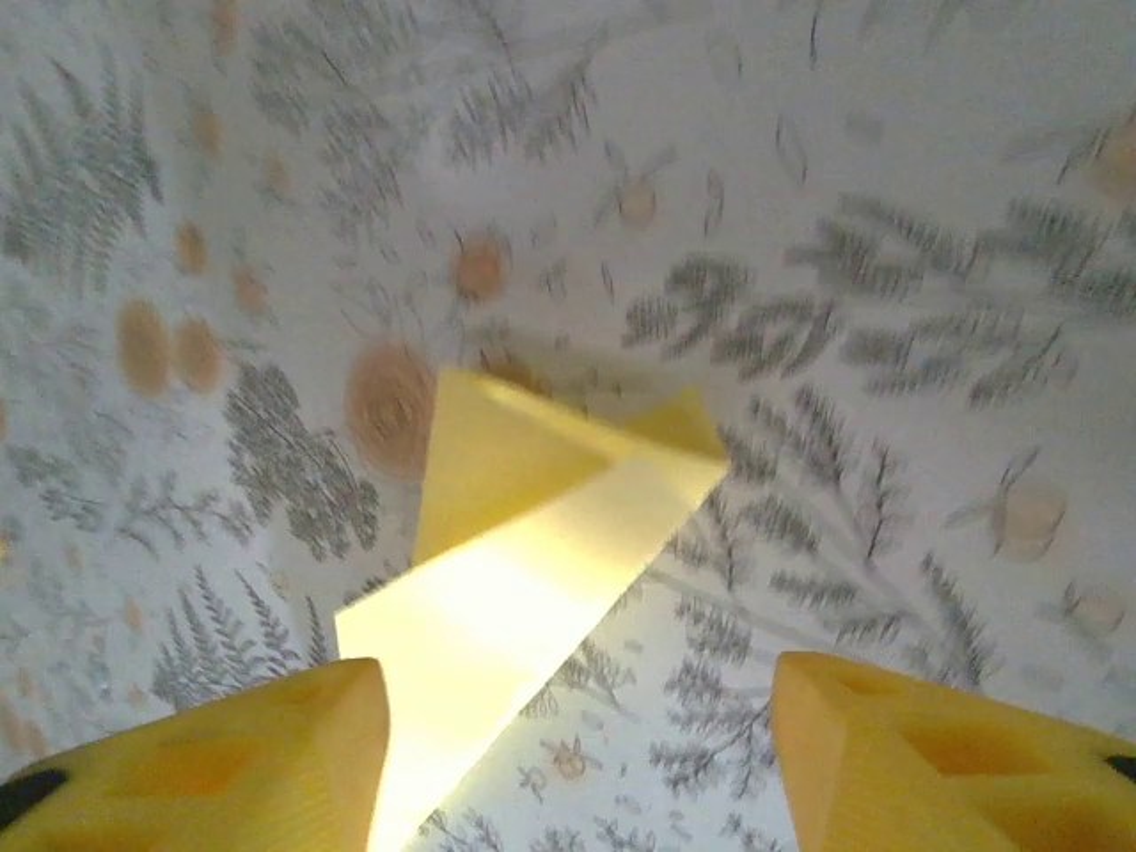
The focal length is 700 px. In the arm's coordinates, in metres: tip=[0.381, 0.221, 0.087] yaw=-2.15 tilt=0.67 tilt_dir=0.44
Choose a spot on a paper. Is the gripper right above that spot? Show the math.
Paper: pixel (515, 567)
Where the gripper would land: (760, 556)
Error right in the picture ≈ -0.051 m
Error up in the picture ≈ -0.005 m
Picture right, in the arm's axes = (cos(yaw), sin(yaw)) = (cos(-2.15), sin(-2.15)) = (-0.547, -0.837)
Picture up, in the arm's axes = (-sin(yaw), cos(yaw)) = (0.837, -0.547)
Move = error right · picture right + error up · picture up = -0.051 · (-0.547, -0.837) + (-0.005) · (0.837, -0.547) = (0.024, 0.045) m
Goal = tip + move = (0.381, 0.221) + (0.024, 0.045) = (0.405, 0.266) m
Length of the move = √(0.024² + 0.045²) = 0.051 m
Lined up (within 0.02 m)? 0.051 ≥ 0.02, so no
